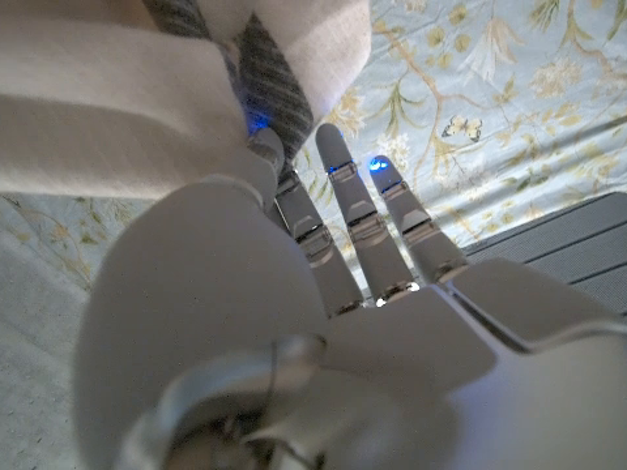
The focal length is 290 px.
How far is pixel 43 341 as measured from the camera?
34.81 inches

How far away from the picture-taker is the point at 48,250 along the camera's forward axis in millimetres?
905

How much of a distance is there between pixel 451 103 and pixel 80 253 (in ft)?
3.560

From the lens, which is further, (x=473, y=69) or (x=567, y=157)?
(x=567, y=157)

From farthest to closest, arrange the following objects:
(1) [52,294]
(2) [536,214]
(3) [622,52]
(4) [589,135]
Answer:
(1) [52,294], (2) [536,214], (4) [589,135], (3) [622,52]

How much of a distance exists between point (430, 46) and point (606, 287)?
50.02 inches

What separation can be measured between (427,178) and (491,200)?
177 millimetres

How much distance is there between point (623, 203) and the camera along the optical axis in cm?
132.5

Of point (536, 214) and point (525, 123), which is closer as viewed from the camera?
point (525, 123)

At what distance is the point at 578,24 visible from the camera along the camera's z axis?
1.768ft

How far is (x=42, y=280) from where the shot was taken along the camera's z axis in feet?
3.081

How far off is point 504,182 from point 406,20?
412 millimetres

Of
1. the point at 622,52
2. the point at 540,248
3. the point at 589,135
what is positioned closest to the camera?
the point at 622,52

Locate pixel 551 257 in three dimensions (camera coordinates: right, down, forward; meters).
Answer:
(1.162, 0.103, 1.370)

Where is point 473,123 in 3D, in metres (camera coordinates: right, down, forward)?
(0.356, -0.227, 0.637)

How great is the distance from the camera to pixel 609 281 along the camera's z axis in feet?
3.826

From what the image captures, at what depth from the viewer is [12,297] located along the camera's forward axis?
86.5cm

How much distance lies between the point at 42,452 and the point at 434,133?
1.249 m

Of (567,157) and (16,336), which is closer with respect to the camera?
(567,157)

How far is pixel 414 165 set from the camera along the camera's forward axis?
0.693 m

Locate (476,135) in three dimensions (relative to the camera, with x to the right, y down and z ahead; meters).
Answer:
(0.369, -0.207, 0.649)

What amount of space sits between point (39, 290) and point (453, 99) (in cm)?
125.6

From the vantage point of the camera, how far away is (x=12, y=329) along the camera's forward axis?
2.750 ft
